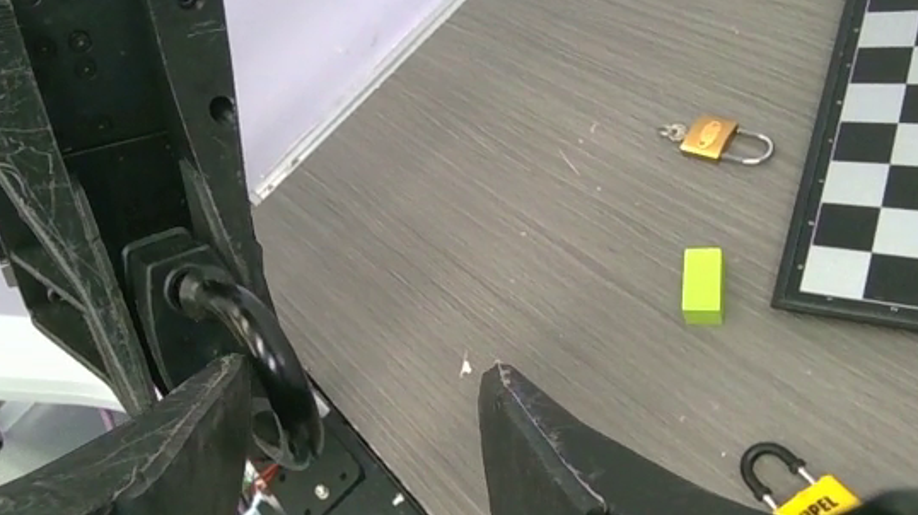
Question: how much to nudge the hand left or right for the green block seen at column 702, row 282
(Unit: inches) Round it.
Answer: right 9 in

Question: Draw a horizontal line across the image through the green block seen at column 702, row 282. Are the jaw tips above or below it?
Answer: below

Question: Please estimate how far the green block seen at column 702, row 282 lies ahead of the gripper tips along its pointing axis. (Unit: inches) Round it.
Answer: 10 in

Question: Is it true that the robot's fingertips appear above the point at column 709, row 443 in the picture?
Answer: yes

